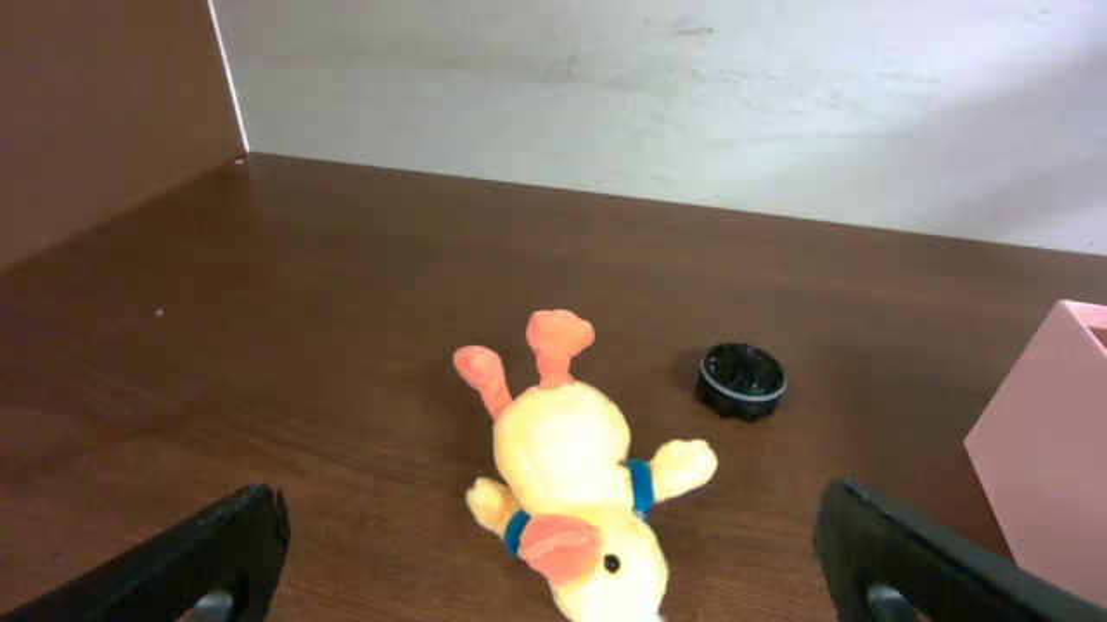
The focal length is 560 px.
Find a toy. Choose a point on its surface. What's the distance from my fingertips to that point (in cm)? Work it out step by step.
Where the fingertips would meet: at (550, 511), depth ≈ 9.5 cm
Toy: at (566, 517), depth ≈ 22.9 cm
Ahead = object depth − fingertip depth = 22.9 − 9.5 = 13.4 cm
Right of the fingertips ≈ 0.5 cm
Down from the fingertips ≈ 5.0 cm
Distance = √(ahead² + right² + down²) = √(13.4² + 0.5² + 5.0²) = 14.3 cm
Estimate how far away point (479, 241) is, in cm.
52.5
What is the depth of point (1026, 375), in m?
0.284
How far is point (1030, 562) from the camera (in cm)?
25.9
